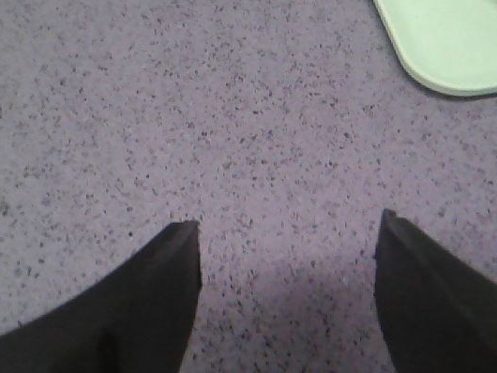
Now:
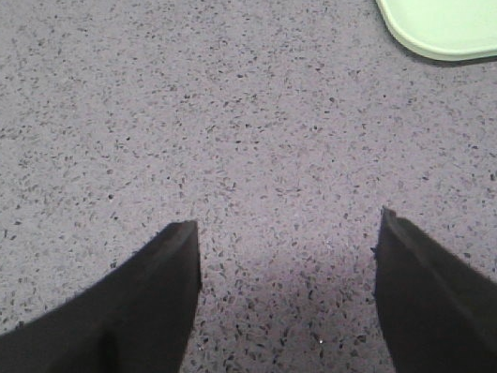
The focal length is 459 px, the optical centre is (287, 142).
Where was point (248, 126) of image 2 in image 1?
[264, 162]
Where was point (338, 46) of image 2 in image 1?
[351, 81]
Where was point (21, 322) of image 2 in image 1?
hidden
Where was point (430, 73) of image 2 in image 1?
[444, 108]
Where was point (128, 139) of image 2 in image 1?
[147, 176]
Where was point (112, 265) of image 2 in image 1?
hidden
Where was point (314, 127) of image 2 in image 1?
[329, 163]
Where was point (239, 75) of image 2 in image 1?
[255, 111]
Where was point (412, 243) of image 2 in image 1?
on the gripper
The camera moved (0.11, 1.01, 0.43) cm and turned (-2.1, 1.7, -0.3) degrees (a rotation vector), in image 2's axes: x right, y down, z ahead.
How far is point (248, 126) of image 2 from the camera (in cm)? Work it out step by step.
In image 1: (264, 162)
Lens distortion: small
With the camera's turn undone = (264, 162) rotated by (2.1, -1.7, 0.3) degrees = (250, 145)
Shift in y = 145 - 126 = 19 px
Pixels from centre = 145 - 142 = 3 px
Depth = (focal length · move down - pixels from centre · move ahead) / shift = (459 · 1.01 - 3 · 0.43) / 19 = (463.59 - 1.29) / 19 = 462.3 / 19 = 24.3 cm
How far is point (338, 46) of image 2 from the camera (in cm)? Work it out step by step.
In image 1: (351, 81)
Lens distortion: small
With the camera's turn undone = (351, 81) rotated by (2.1, -1.7, 0.3) degrees = (338, 64)
Shift in y = 64 - 46 = 18 px
Pixels from centre = 64 - 142 = -78 px
Depth = (focal length · move down - pixels from centre · move ahead) / shift = (459 · 1.01 - (-78) · 0.43) / 18 = (463.59 - (-33.54)) / 18 = 497.13 / 18 = 27.6 cm
